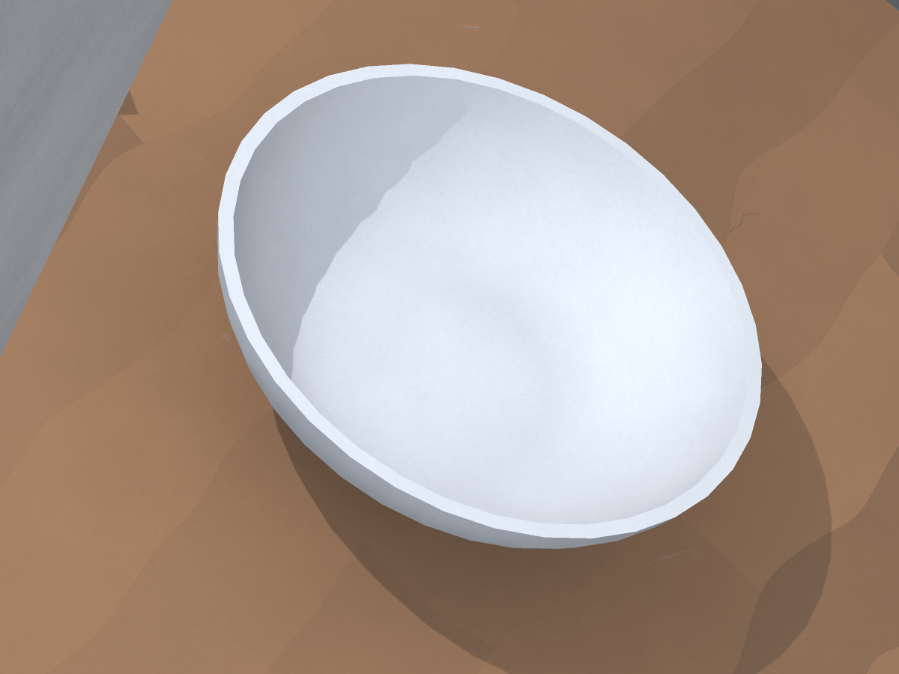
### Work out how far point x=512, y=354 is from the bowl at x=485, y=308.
1.2 cm.

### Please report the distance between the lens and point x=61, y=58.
34.8 cm.

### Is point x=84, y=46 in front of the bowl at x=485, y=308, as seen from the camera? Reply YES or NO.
YES.

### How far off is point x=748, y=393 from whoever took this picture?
63.0 cm.

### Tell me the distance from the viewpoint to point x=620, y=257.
66.0 cm.

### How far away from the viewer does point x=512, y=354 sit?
64.8 cm.

